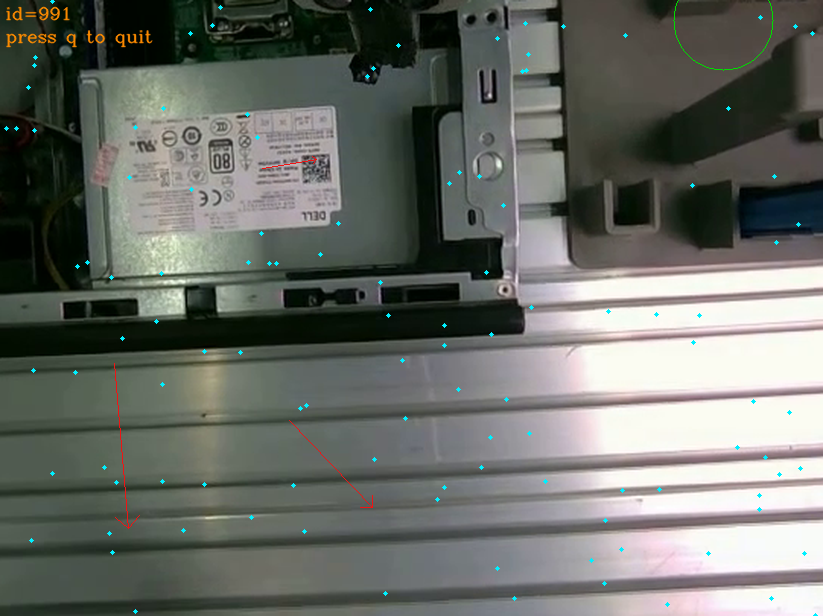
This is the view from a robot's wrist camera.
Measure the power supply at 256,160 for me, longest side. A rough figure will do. Roughly 11 centimetres.
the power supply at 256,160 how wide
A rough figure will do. Roughly 8 centimetres.
